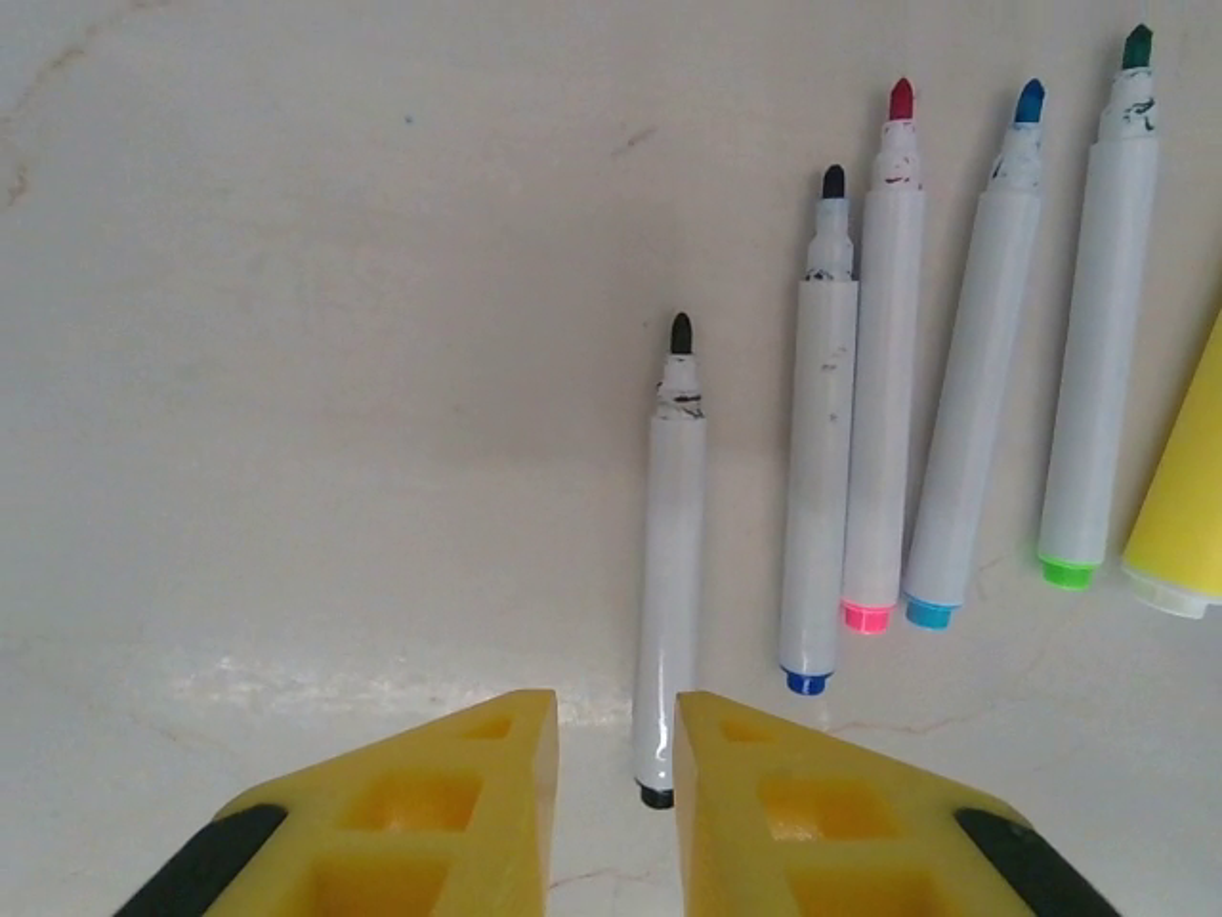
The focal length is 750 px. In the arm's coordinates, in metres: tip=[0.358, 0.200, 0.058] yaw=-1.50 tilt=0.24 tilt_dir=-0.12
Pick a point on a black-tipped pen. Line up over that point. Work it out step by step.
Black-tipped pen: pixel (669, 575)
Going straight down, the gripper lands at: (606, 595)
Offset right in the image ~ 0.010 m
Offset up in the image ~ 0.004 m
Image right, in the arm's axes = (cos(yaw), sin(yaw)) = (cos(-1.50), sin(-1.50)) = (0.071, -0.997)
Image up, in the arm's axes = (-sin(yaw), cos(yaw)) = (0.997, 0.071)
Move = offset right * image right + offset up * image up = 0.010 * (0.071, -0.997) + 0.004 * (0.997, 0.071) = (0.005, -0.010) m
Target = tip + move = (0.358, 0.200) + (0.005, -0.010) = (0.363, 0.190) m
Distance to move = sqrt(0.005**2 + (-0.010)**2) = 0.011 m
Lined up already (within 0.02 m)? 0.011 < 0.02, so yes
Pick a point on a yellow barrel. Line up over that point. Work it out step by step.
Yellow barrel: pixel (1188, 497)
Going straight down, the gripper lands at: (606, 595)
Offset right in the image ~ 0.095 m
Offset up in the image ~ 0.020 m
Image right, in the arm's axes = (cos(yaw), sin(yaw)) = (cos(-1.50), sin(-1.50)) = (0.071, -0.997)
Image up, in the arm's axes = (-sin(yaw), cos(yaw)) = (0.997, 0.071)
Move = offset right * image right + offset up * image up = 0.095 * (0.071, -0.997) + 0.020 * (0.997, 0.071) = (0.027, -0.093) m
Target = tip + move = (0.358, 0.200) + (0.027, -0.093) = (0.385, 0.107) m
Distance to move = sqrt(0.027**2 + (-0.093)**2) = 0.097 m
Lined up already (within 0.02 m)? 0.097 >= 0.02, so no
